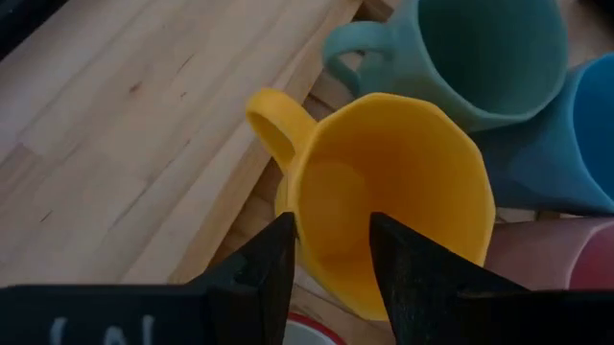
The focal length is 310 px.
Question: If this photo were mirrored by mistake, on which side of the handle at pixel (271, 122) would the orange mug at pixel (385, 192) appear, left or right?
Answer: Left.

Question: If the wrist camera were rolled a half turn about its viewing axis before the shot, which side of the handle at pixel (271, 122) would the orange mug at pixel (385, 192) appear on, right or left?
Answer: Left.

